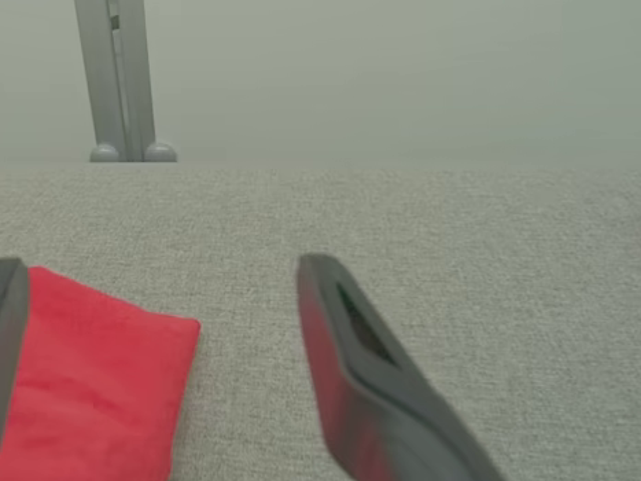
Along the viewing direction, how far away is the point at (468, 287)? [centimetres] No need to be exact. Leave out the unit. 35
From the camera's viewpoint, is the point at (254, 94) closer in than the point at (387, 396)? No
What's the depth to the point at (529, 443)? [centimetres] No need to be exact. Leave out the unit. 27
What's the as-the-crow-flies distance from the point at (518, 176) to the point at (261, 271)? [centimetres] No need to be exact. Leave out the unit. 20
